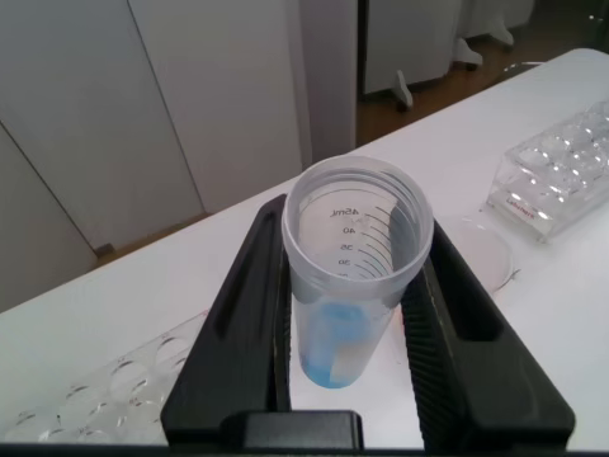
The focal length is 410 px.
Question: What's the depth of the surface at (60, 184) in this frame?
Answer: Roughly 1186 mm.

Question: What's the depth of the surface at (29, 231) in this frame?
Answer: Roughly 1148 mm.

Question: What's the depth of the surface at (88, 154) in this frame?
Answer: Roughly 1167 mm.

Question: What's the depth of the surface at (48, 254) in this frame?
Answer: Roughly 1219 mm.

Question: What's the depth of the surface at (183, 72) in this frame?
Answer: Roughly 1091 mm.

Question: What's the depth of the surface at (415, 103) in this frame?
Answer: Roughly 1855 mm.

